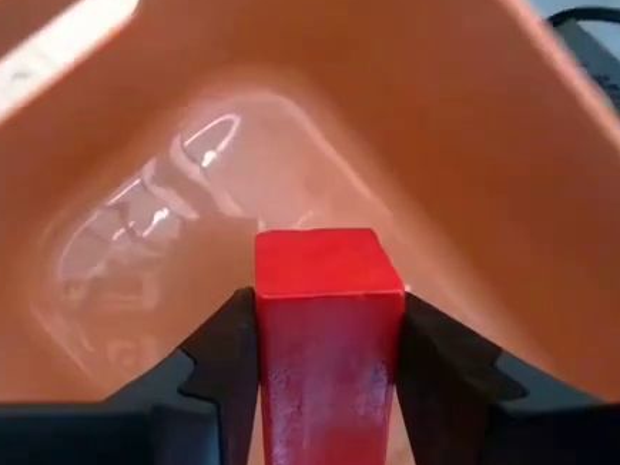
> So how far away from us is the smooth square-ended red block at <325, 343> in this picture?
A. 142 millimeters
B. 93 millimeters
B
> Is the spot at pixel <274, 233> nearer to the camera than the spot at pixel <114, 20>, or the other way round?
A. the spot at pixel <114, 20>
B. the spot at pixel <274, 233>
B
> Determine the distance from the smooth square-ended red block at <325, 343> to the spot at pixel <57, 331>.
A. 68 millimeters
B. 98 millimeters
B
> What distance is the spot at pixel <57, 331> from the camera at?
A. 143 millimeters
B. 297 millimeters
A
